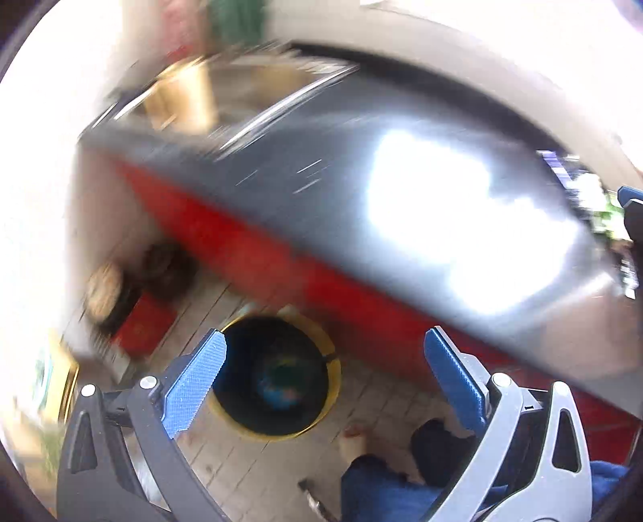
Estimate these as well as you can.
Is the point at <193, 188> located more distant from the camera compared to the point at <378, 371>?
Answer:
Nope.
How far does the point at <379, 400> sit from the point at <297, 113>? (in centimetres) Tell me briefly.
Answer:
I'd say 89.6 centimeters.
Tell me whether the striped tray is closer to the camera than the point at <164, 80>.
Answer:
There isn't a striped tray in this view.
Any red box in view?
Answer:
Yep.
